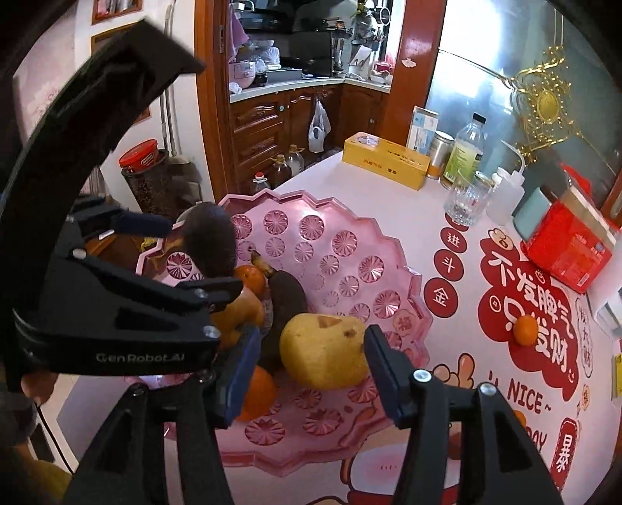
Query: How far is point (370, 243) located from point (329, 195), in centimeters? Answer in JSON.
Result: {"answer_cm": 17.7}
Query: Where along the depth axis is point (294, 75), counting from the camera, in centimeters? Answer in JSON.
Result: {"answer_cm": 114.1}
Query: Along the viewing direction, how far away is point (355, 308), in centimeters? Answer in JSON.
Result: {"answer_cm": 23.2}
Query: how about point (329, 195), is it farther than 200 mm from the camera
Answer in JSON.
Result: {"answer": true}
